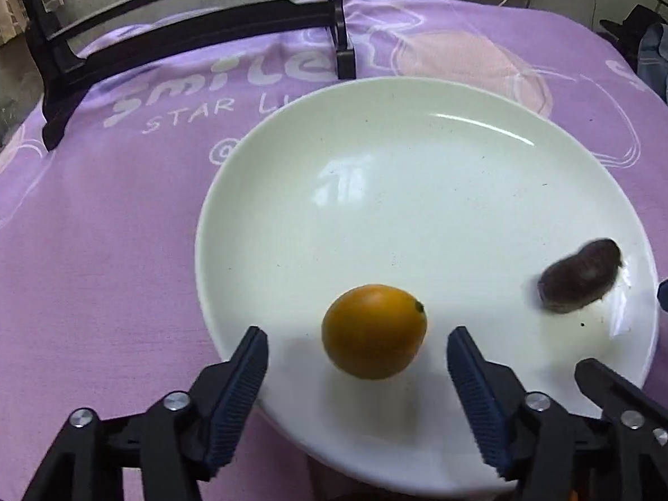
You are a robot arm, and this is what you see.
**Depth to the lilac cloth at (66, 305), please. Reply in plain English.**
Its depth is about 16.2 centimetres.

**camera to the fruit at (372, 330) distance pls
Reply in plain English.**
It's 11.7 centimetres away.

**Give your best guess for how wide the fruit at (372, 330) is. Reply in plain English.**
Best guess: 3.7 centimetres.

